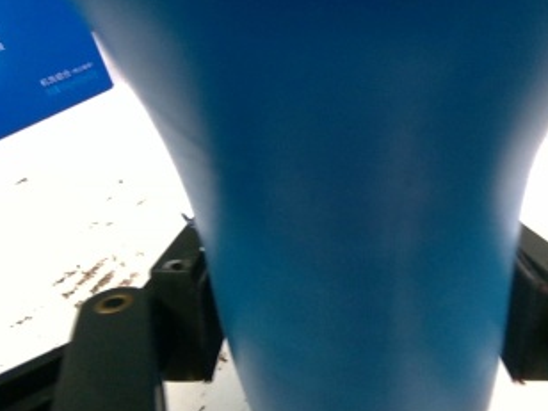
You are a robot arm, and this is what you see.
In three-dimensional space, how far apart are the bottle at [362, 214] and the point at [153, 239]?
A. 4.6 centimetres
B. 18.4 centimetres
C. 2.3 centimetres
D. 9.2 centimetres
B. 18.4 centimetres
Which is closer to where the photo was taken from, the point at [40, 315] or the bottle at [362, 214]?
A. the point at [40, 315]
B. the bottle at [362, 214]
B. the bottle at [362, 214]
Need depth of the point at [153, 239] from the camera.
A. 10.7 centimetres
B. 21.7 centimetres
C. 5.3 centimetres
B. 21.7 centimetres
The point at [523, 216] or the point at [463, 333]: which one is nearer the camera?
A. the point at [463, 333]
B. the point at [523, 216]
A. the point at [463, 333]
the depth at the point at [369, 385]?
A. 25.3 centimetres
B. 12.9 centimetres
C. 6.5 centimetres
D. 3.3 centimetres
C. 6.5 centimetres
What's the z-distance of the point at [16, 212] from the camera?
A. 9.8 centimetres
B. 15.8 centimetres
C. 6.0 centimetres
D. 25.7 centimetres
D. 25.7 centimetres
